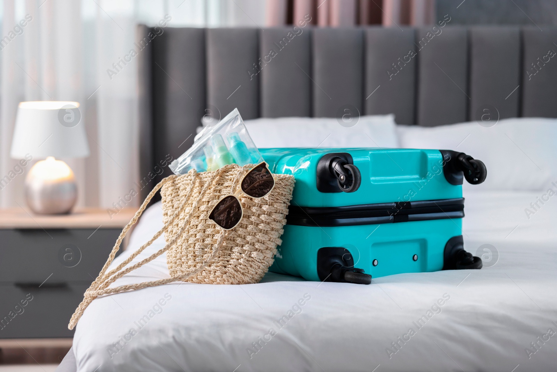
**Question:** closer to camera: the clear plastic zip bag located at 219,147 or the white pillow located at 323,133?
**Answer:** the clear plastic zip bag

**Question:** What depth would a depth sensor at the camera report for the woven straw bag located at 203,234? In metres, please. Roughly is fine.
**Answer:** approx. 1.2 metres

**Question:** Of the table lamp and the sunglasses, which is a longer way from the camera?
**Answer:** the table lamp

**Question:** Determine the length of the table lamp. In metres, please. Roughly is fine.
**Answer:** approx. 0.4 metres

